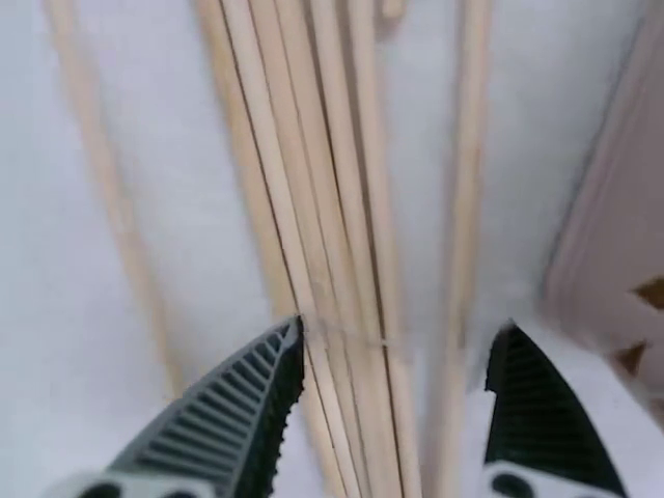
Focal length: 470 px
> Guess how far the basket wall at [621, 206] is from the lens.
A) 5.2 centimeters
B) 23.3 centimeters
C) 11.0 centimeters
C) 11.0 centimeters
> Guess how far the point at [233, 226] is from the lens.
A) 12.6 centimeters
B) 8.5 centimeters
A) 12.6 centimeters
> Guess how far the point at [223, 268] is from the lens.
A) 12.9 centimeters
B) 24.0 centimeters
A) 12.9 centimeters
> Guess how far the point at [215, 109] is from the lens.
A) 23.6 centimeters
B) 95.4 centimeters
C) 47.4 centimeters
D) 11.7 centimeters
D) 11.7 centimeters
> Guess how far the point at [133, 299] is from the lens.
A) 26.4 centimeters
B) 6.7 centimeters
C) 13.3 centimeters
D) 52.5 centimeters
C) 13.3 centimeters
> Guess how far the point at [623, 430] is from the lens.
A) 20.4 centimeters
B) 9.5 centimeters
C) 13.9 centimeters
C) 13.9 centimeters
